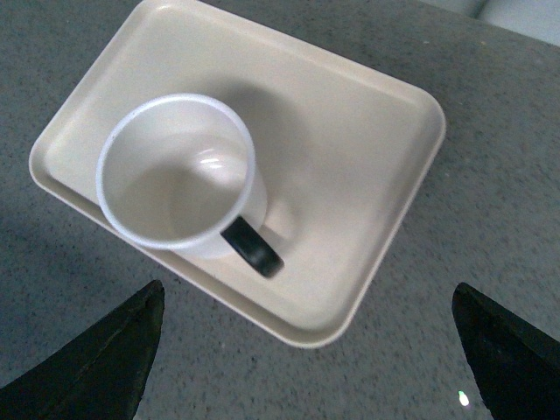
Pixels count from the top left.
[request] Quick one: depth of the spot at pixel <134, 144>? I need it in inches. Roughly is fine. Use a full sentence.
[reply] The estimated depth of the spot at pixel <134, 144> from the camera is 9 inches.
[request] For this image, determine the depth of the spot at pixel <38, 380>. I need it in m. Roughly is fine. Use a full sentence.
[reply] From where the picture was taken, the spot at pixel <38, 380> is about 0.06 meters away.
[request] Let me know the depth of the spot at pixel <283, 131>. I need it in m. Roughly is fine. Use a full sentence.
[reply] From the viewpoint of this photo, the spot at pixel <283, 131> is 0.30 meters away.
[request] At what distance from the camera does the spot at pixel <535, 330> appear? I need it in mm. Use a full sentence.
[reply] In this image, the depth of the spot at pixel <535, 330> is roughly 79 millimeters.
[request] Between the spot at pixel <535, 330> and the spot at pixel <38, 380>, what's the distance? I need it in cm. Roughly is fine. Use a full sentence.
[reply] The vector from the spot at pixel <535, 330> to the spot at pixel <38, 380> has a length of 10 centimeters.
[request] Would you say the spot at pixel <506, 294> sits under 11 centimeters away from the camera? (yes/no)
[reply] no
